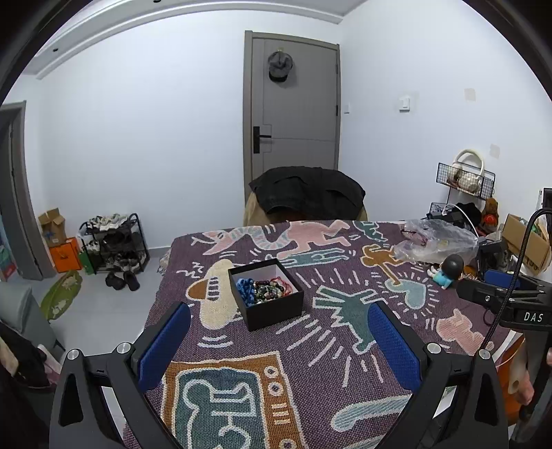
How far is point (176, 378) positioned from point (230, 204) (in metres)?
1.71

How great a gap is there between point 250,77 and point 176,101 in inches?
25.24

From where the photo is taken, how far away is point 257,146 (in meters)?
1.67

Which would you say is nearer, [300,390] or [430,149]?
[300,390]

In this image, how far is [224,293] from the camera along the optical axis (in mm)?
423

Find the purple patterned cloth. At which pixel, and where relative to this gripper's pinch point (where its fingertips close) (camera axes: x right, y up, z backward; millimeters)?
(311, 345), offset (54, -136, -180)

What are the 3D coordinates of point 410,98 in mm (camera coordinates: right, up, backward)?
(790, 846, -874)

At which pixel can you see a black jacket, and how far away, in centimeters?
[307, 193], 86.0 centimeters

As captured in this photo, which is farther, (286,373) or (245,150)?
(245,150)

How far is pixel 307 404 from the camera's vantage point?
219 millimetres

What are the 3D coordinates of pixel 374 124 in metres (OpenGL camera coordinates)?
(0.706, 0.847, -1.270)

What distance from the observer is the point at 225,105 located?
4.754 feet

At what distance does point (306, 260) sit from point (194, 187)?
1486mm

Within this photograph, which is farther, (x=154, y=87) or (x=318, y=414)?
(x=154, y=87)

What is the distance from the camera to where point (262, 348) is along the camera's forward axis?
30.7cm

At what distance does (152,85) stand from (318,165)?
1.69 metres

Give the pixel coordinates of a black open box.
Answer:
[267, 297]

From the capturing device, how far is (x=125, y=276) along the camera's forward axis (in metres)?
1.45

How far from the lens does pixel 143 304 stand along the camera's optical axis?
1.31m

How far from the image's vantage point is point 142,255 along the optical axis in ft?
5.61
